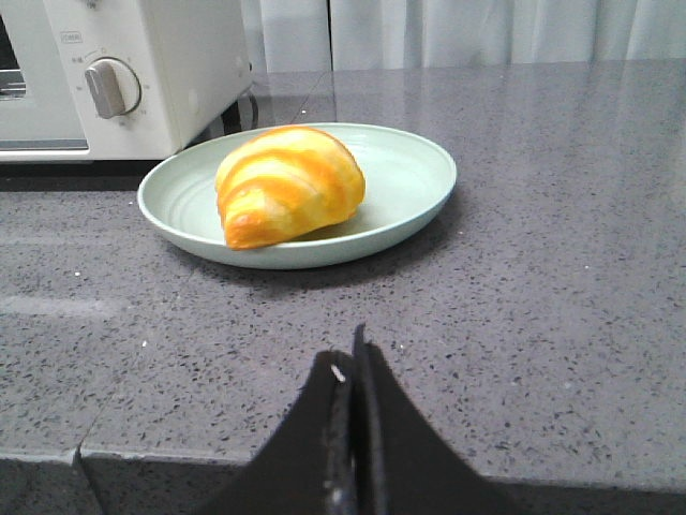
### For alignment with the bread, how should the TCP move sideways and vertically in the tool frame? No need to be exact.
27 mm to the left, then 10 mm up

### Tell me if the tool tip is pointed at the plate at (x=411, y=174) with no more than 33 mm of miss. Return a boolean.
false

### The plate: still ahead of the fingertips after they advance 500 mm in the direction they face? Return a boolean.
false

### How far in front of the tool tip does the bread sit along the gripper's axis, ignoring sideways offset? No need to be exact.
153 mm

